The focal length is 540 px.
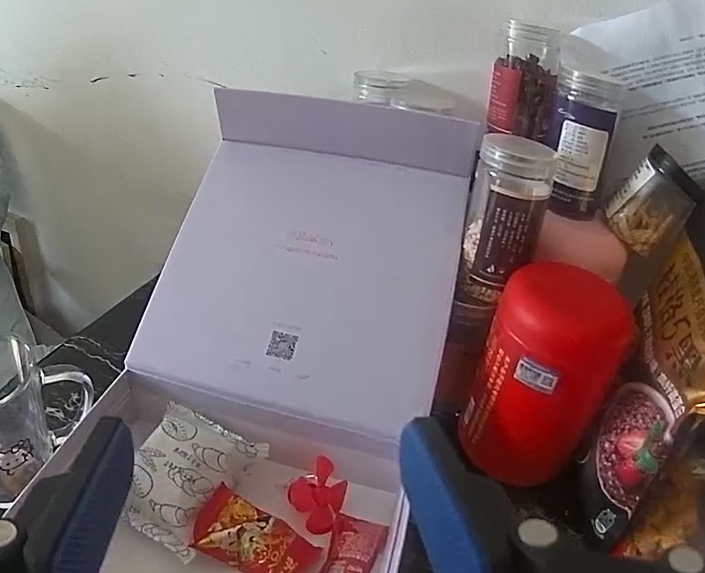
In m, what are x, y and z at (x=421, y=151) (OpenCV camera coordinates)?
(0.059, -0.110, 0.437)

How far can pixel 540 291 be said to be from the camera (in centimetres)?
35.1

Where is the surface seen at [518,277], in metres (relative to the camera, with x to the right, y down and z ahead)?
(0.118, -0.006, 0.369)

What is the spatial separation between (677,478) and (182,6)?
27.16 inches

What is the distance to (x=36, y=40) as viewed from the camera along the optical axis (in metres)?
0.654

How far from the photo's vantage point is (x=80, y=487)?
0.287 ft

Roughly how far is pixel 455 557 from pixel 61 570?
67 mm

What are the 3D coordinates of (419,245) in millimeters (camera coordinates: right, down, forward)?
(52, -31, 414)

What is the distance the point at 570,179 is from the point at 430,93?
0.167 m

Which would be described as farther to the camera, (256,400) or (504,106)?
(504,106)

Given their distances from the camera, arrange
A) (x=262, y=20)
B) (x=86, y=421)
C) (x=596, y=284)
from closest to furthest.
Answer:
(x=86, y=421), (x=596, y=284), (x=262, y=20)

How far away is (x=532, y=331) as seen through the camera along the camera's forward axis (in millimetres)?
338

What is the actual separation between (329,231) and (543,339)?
0.184 m

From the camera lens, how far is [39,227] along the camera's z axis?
33.08 inches

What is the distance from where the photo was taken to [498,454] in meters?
0.385

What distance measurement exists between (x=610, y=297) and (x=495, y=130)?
0.590 ft

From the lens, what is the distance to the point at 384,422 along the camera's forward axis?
0.355 metres

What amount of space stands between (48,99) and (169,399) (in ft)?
1.937

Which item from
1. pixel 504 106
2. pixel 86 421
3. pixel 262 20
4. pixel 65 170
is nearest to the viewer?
pixel 86 421

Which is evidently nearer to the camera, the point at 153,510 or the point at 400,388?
the point at 153,510

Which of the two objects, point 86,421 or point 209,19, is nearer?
point 86,421

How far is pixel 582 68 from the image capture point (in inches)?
16.16

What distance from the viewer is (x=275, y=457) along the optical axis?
382 mm
